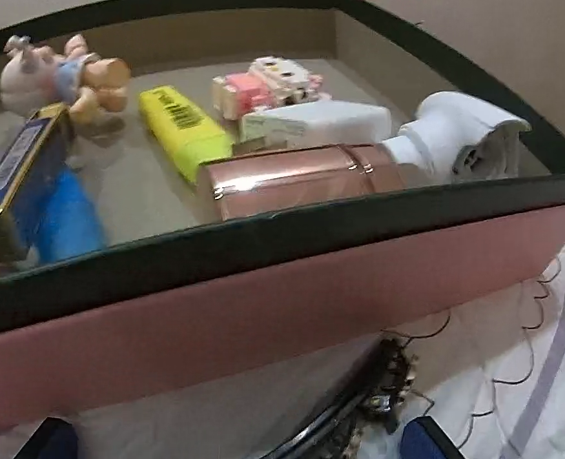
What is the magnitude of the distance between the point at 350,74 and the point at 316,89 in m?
0.095

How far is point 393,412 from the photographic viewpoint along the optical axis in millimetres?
104

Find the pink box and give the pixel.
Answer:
(181, 327)

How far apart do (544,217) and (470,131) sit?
0.040 metres

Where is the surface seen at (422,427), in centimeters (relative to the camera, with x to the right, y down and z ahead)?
(3.9, 5.1, 9.3)

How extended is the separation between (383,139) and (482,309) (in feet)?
0.250

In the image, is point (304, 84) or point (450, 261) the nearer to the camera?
point (450, 261)

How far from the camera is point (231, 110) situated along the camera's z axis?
18.5 centimetres

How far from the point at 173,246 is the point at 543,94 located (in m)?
2.143

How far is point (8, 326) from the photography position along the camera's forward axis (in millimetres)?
62

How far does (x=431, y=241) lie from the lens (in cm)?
9.8

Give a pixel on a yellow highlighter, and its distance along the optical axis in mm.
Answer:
(181, 131), 164 mm

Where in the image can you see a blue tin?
[24, 173]

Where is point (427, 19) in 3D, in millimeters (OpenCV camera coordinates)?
(508, -747, 1182)

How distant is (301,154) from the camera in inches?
4.28

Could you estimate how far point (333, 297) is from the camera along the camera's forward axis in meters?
0.099

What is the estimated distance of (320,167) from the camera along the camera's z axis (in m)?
0.104

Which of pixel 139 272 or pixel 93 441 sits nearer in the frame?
pixel 139 272

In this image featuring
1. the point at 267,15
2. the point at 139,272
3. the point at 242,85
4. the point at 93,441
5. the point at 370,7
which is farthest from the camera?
the point at 267,15

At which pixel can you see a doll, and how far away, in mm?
(66, 75), 164 mm

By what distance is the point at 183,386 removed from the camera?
4.09 inches

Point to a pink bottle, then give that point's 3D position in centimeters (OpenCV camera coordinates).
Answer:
(298,182), at (0.4, -1.2, 9.9)
